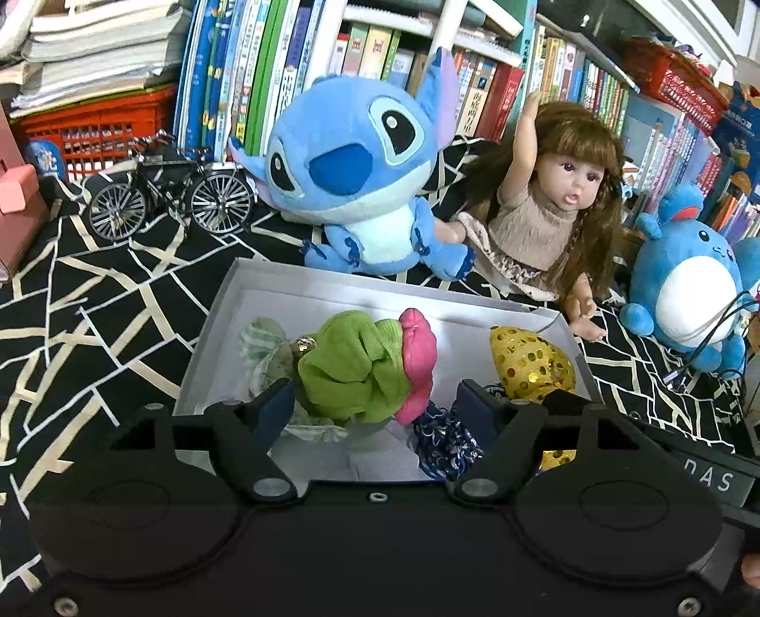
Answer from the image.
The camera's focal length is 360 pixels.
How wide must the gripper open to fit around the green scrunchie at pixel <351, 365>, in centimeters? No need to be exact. I'd estimate 5 cm.
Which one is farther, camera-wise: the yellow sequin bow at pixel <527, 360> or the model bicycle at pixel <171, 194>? The model bicycle sits farther back.
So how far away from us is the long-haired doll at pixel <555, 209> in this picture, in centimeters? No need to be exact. Roughly 32 cm from the viewpoint.
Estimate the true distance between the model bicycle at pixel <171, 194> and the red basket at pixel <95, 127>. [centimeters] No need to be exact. Roughly 13 cm.
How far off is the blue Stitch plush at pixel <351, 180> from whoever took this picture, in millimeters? The blue Stitch plush at pixel <351, 180> sits about 252 mm away.
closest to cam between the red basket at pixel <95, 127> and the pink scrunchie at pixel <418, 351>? Closer: the pink scrunchie
